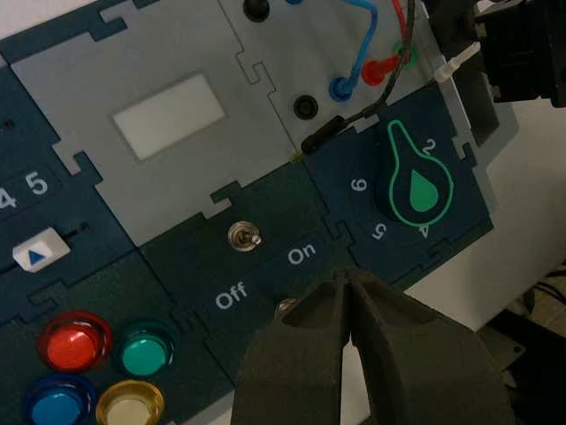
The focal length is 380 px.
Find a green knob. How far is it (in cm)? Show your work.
Pixel: (415, 181)
Endpoints: (380, 155), (442, 216)
Size in pixels = √((442 − 380)² + (216 − 155)²) = 87 px
Real size ≈ 5.1 cm
Depth = focal length × real size / size in pixels = 380 × 5.1 / 87 = 22.3 cm
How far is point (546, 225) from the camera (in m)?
0.392
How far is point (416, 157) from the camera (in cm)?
21.7
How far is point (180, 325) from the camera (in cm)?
21.1
